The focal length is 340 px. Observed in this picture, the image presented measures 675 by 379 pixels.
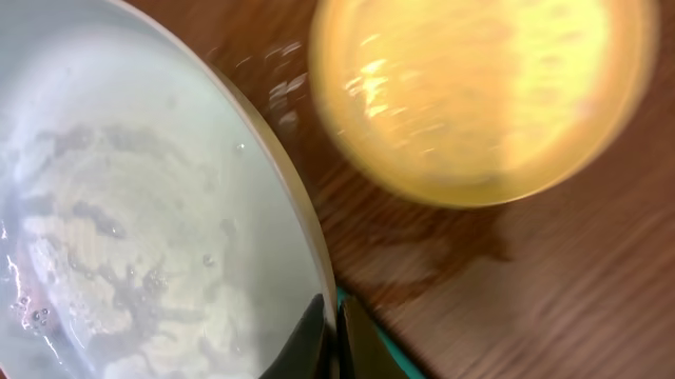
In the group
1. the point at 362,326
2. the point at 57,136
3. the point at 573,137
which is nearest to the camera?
the point at 362,326

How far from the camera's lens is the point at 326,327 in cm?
7.8

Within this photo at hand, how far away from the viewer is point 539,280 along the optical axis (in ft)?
0.737

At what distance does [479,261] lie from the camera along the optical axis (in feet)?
0.753

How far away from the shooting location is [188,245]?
12.7cm

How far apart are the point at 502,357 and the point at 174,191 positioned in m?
0.235

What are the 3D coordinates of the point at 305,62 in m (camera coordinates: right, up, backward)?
(-0.020, 0.086, -0.234)

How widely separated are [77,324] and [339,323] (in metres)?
0.126

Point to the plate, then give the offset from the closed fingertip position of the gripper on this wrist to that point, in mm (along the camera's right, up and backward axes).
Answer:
[138,211], offset (-73, 26, -33)

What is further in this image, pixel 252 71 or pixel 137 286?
pixel 252 71

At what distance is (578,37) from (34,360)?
32.3 centimetres

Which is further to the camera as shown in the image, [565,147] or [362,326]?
[565,147]

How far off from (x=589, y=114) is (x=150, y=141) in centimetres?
24.1

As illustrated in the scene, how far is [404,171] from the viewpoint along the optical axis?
229 millimetres

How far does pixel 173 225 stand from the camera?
127mm

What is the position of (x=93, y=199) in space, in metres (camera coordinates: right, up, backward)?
(-0.092, -0.004, -0.130)

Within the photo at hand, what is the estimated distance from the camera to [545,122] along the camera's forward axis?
8.36 inches

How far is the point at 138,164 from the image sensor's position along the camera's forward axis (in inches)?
4.87
